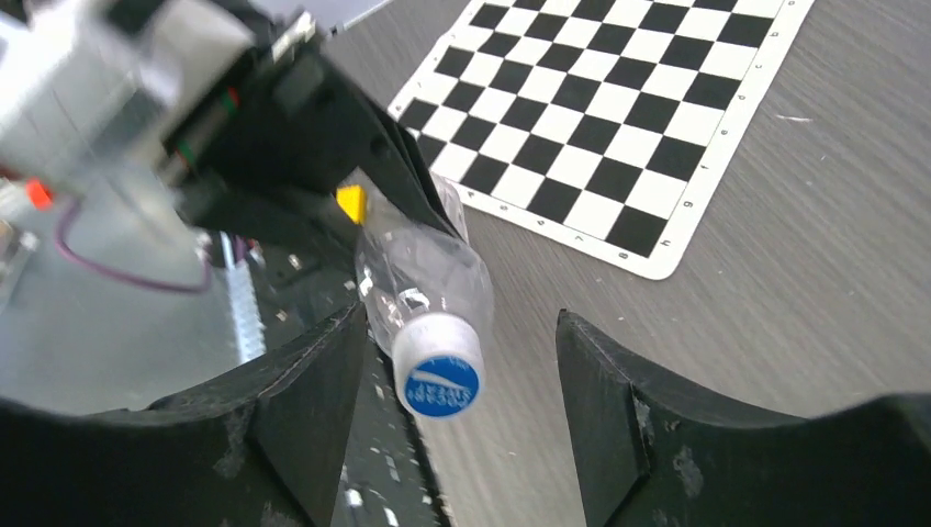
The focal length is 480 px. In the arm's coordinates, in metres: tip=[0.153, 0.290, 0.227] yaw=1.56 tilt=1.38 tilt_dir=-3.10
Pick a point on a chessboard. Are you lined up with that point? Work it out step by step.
Chessboard: at (576, 103)
Spot straight below the gripper: (469, 332)
Offset right in the image ~ 0.049 m
Offset up in the image ~ 0.286 m
Image right, in the arm's axes = (cos(yaw), sin(yaw)) = (cos(1.56), sin(1.56)) = (0.011, 1.000)
Image up, in the arm's axes = (-sin(yaw), cos(yaw)) = (-1.000, 0.011)
Move = offset right * image right + offset up * image up = 0.049 * (0.011, 1.000) + 0.286 * (-1.000, 0.011) = (-0.285, 0.052) m
Target = tip + move = (0.153, 0.290) + (-0.285, 0.052) = (-0.132, 0.342) m
Distance to move = sqrt((-0.285)**2 + 0.052**2) = 0.290 m
Lined up (within 0.02 m)? 0.290 >= 0.02, so no
